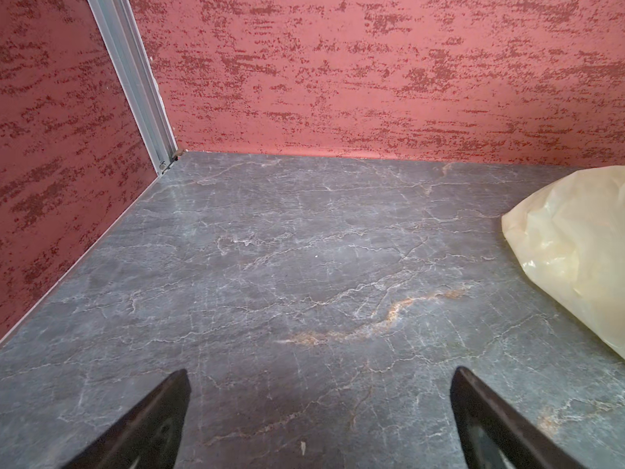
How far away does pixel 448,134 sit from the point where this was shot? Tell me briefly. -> Roughly 425 millimetres from the viewpoint.
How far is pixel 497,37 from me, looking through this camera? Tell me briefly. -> I'd say 339 millimetres.
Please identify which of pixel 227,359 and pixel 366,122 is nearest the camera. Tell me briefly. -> Pixel 227,359 sits closer.
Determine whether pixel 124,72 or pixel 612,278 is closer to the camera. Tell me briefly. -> I'd say pixel 612,278.
